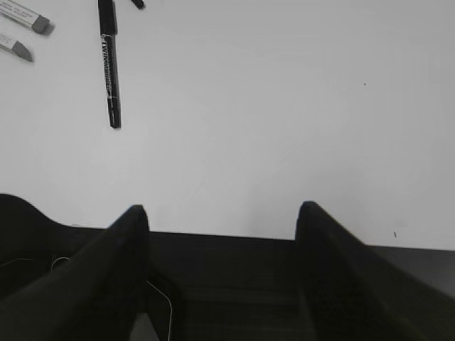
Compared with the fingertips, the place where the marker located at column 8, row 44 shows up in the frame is higher.
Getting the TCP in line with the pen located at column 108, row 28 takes 4.3 inches to the left and 1.8 inches up.
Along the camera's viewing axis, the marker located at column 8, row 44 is 12.7 inches out.
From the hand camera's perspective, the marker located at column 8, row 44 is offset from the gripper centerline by 1.3 inches up.
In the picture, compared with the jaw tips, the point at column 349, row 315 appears lower.
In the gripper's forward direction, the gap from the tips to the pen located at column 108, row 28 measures 10.6 inches.
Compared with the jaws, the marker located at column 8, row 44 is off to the left.
